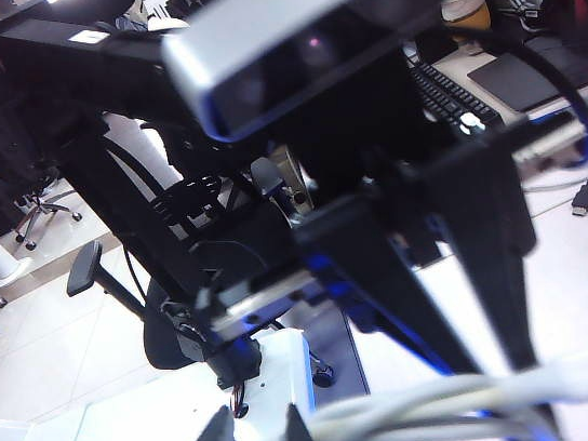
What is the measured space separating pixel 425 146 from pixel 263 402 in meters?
0.472

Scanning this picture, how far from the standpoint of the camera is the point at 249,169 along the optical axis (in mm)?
1394

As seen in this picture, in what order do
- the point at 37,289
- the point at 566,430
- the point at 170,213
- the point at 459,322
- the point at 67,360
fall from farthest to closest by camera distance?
1. the point at 37,289
2. the point at 67,360
3. the point at 170,213
4. the point at 459,322
5. the point at 566,430

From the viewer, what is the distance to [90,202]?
19.06 inches

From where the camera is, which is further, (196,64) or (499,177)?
(499,177)

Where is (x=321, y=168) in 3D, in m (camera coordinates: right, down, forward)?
(0.010, -0.019, 0.180)

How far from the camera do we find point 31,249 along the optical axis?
3.392 meters

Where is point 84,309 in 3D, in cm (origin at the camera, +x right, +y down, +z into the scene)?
(-107.3, 45.8, 257.3)

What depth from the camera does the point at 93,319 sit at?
2456 millimetres

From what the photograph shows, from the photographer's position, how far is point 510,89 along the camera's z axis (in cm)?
83.2

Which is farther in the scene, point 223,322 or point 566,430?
point 566,430

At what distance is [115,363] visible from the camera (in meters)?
2.067

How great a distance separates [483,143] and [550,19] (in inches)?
34.94

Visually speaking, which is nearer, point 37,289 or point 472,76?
point 472,76

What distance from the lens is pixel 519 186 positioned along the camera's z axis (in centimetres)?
16.3

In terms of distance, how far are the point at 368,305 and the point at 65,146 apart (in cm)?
36.6

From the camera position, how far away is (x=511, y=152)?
0.158m

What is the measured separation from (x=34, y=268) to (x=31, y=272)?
0.032 meters

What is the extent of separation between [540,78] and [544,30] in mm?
167

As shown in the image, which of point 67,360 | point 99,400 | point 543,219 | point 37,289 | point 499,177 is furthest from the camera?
point 37,289

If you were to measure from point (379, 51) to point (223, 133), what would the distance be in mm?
48

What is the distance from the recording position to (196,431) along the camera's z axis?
0.584m

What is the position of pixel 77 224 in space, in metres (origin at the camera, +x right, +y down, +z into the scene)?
(-1.446, 0.025, 3.345)
